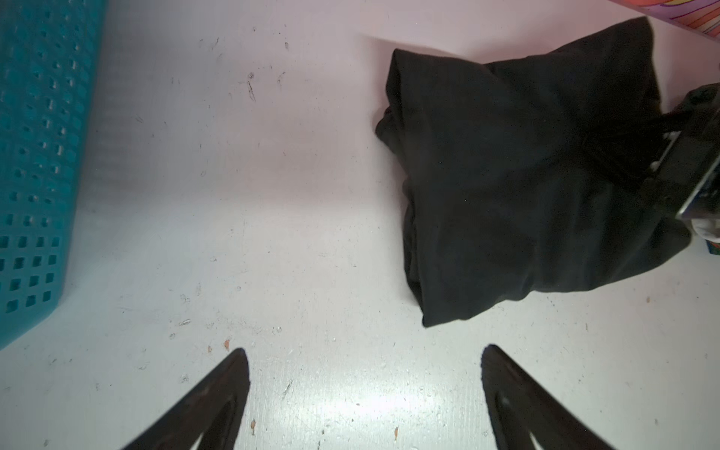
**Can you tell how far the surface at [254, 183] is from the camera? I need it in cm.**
Approximately 21.3 cm

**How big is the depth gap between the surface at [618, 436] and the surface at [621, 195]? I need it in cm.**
Approximately 5.0 cm

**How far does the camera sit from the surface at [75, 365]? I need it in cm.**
Approximately 17.4 cm

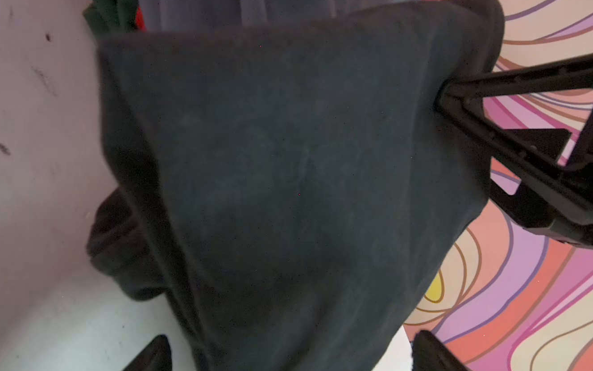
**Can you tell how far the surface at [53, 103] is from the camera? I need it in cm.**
Approximately 12.7 cm

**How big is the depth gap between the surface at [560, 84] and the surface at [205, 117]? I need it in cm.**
Approximately 7.4 cm

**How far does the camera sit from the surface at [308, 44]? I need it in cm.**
Approximately 8.8 cm

